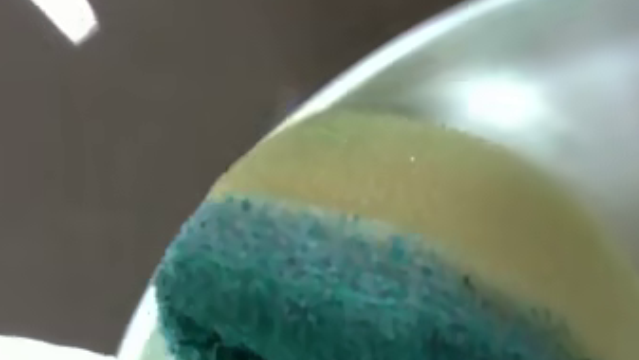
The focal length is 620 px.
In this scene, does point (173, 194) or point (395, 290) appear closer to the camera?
point (395, 290)

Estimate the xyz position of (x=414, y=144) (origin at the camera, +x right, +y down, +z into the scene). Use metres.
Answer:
(0.013, -0.005, 0.081)

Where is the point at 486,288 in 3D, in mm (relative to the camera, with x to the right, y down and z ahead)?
(18, 12, 63)

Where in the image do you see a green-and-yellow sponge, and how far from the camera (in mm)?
(427, 355), 63 mm

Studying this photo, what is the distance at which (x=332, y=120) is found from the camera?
0.09 metres

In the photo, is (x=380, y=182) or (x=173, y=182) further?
(x=173, y=182)

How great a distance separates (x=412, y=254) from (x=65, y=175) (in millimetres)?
64

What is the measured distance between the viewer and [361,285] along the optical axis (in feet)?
0.22

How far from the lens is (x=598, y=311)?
0.218 feet

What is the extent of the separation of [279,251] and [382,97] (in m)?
0.03

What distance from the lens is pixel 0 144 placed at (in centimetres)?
10.4

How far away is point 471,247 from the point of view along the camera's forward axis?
0.07m

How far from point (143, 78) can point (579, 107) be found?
67mm

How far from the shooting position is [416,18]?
9.5 cm

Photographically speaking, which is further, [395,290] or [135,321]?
[135,321]

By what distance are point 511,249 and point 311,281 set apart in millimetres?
23

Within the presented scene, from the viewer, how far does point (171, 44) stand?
9.8 cm

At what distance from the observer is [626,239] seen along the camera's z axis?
0.329 ft
